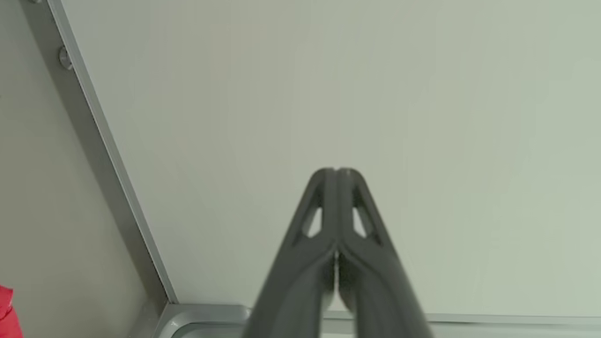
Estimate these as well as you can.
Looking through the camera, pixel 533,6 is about 0.510 m away.
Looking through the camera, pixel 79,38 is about 0.635 m away.
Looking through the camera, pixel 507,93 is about 0.583 m away.
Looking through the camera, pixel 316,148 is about 0.688 m away.
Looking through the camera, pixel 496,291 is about 0.822 m away.
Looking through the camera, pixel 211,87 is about 0.652 m away.
